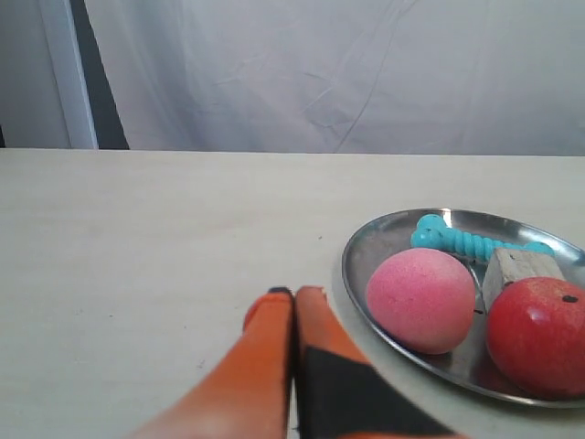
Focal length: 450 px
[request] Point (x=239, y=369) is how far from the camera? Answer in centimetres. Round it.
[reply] I'd estimate 8 centimetres.
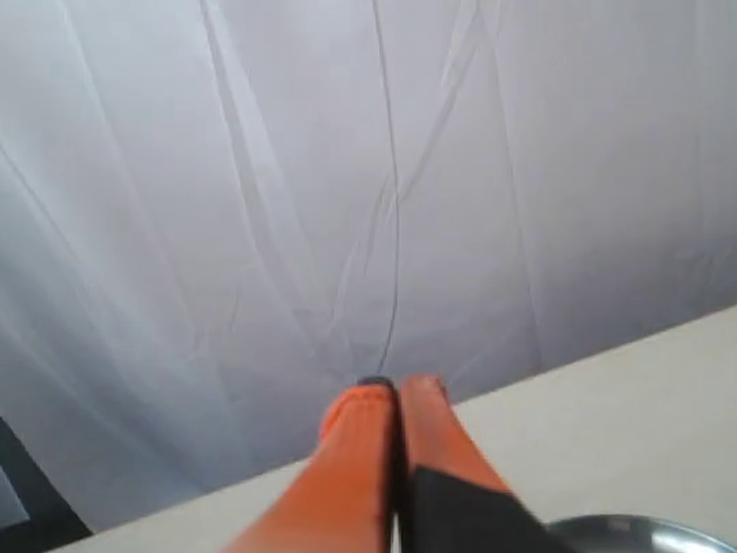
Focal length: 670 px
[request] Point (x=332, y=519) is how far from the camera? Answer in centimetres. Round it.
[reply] I'd estimate 8 centimetres.
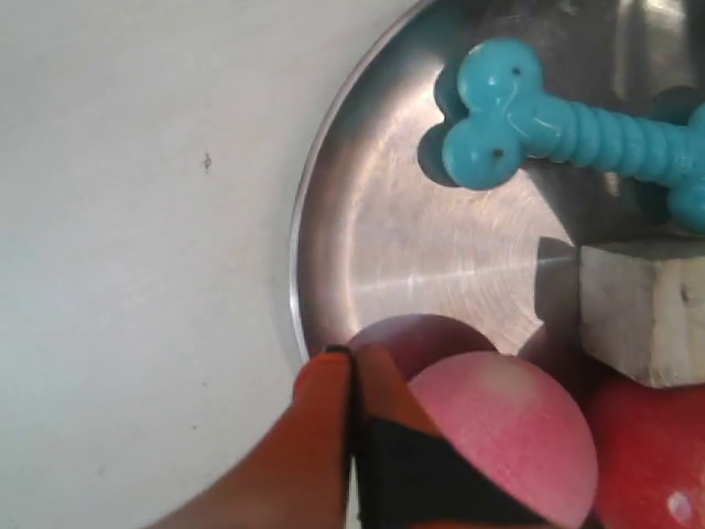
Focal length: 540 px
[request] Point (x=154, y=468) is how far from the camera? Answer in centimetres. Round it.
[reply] I'd estimate 23 centimetres.
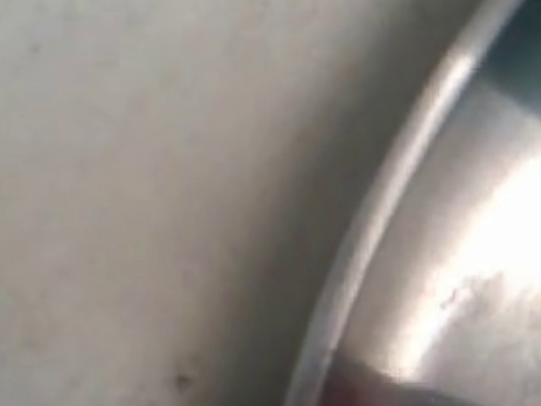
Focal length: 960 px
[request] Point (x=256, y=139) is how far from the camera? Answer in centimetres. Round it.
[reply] I'd estimate 11 centimetres.
